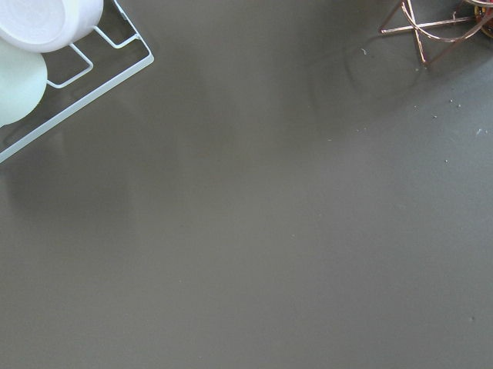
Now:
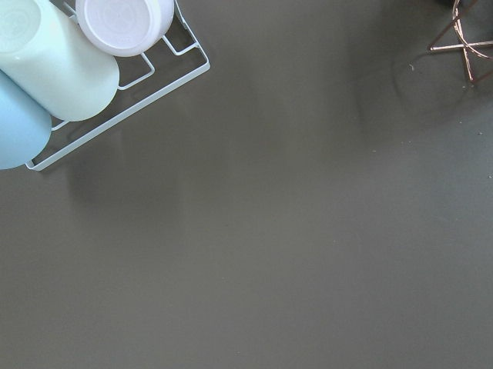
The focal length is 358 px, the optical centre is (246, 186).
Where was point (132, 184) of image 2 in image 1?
[76, 188]
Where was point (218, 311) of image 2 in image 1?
[177, 316]
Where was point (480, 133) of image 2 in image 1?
[435, 116]
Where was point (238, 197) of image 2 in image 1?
[191, 195]
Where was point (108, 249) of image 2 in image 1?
[55, 260]
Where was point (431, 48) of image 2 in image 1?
[382, 31]
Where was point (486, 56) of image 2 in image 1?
[437, 37]
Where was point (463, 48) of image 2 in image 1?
[414, 30]
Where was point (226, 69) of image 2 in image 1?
[171, 61]
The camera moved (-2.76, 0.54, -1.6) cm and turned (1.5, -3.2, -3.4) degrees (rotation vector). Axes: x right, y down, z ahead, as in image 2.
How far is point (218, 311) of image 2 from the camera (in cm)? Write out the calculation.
Same point in image 1: (177, 316)
Lens distortion: small
Without the rotation = (177, 316) rotated by (-1.5, 3.2, 3.4) degrees = (189, 322)
Shift in x = 189 - 218 = -29 px
Pixels from centre = 189 - 246 = -57 px
Depth = (focal length · move right - pixels from centre · move ahead) / shift = (358 · (-2.76) - (-57) · (-1.6)) / (-29) = (-988.08 - 91.2) / (-29) = -1079.28 / (-29) = 37.2 cm
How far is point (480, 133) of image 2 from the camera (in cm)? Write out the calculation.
Same point in image 1: (435, 116)
Lens distortion: small
Without the rotation = (435, 116) rotated by (-1.5, 3.2, 3.4) degrees = (464, 136)
Shift in x = 464 - 480 = -16 px
Pixels from centre = 464 - 246 = 218 px
Depth = (focal length · move right - pixels from centre · move ahead) / shift = (358 · (-2.76) - 218 · (-1.6)) / (-16) = (-988.08 - (-348.8)) / (-16) = -639.28 / (-16) = 40.0 cm
